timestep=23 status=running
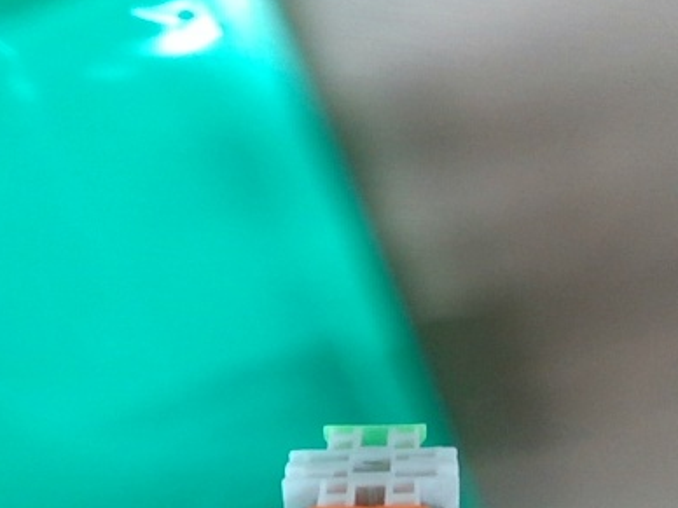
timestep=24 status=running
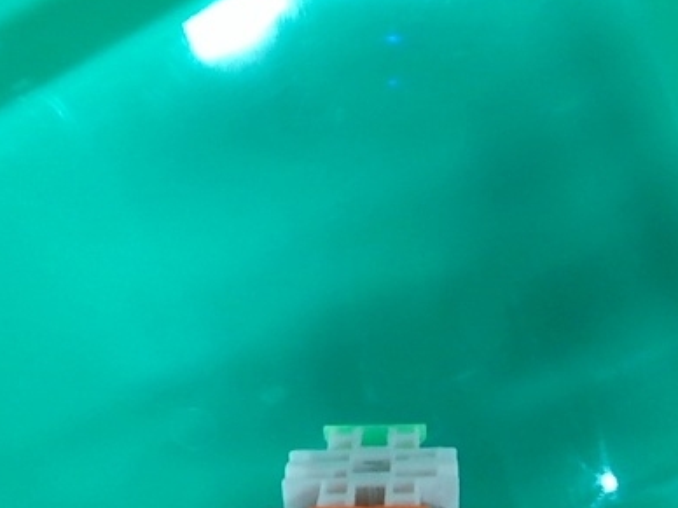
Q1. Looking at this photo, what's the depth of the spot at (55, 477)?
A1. The camera is 23.3 cm from the spot at (55, 477).

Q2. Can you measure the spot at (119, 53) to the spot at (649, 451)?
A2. Estimated: 19.8 cm.

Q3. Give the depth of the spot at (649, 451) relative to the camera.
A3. Approximately 21.0 cm.

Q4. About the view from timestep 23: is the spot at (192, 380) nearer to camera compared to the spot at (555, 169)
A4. nope

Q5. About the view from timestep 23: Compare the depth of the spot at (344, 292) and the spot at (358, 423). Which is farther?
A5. That's the spot at (358, 423).

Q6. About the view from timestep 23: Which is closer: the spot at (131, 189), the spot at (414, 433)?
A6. The spot at (414, 433), it seems.

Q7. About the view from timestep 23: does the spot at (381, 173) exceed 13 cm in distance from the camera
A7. yep

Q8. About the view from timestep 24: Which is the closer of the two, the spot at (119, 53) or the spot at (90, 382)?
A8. The spot at (119, 53), it seems.

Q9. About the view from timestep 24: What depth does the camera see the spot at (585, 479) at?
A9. About 21.5 cm from the camera.

